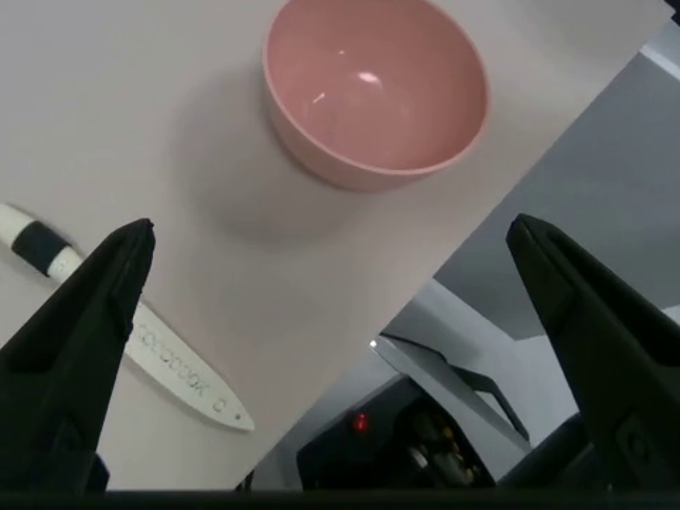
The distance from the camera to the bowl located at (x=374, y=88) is 0.353 meters.
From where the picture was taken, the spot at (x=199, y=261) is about 0.292 meters away.
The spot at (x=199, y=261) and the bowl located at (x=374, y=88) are 0.184 meters apart.
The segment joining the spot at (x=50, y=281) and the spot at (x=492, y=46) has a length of 0.406 meters.
